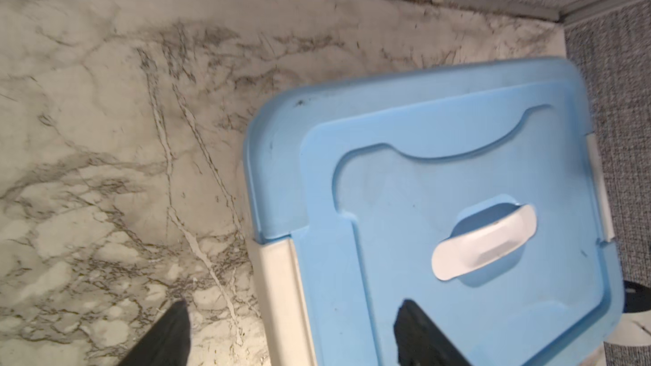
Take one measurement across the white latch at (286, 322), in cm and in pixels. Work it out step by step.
Real size: about 2.3 cm
Edges: (264, 327), (307, 319)
Apparent size = sqrt((307 - 264)^2 + (327 - 319)^2) = 44 px
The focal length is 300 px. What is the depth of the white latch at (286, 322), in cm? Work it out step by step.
Depth = focal length * real size / apparent size = 300 * 2.3 / 44 = 15.7 cm
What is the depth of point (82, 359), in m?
0.267
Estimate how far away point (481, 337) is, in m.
0.209
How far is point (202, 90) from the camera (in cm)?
32.3
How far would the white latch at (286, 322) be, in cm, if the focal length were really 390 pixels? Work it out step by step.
Depth = focal length * real size / apparent size = 390 * 2.3 / 44 = 20.4 cm
